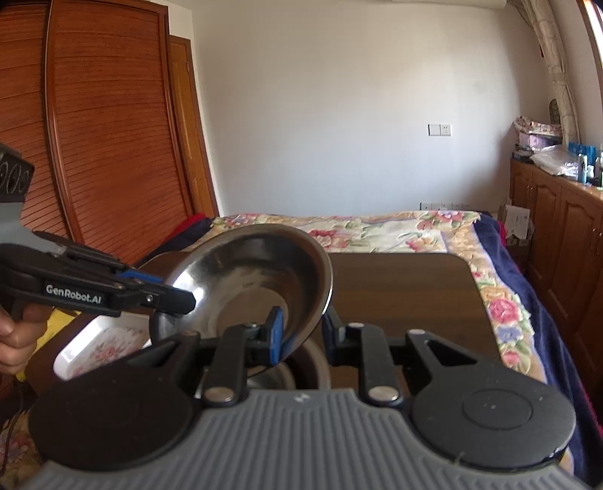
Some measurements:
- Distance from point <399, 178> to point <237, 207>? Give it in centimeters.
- 144.1 centimeters
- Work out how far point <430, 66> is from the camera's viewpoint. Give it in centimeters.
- 151.7 centimeters
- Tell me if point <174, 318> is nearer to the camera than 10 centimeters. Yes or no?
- no
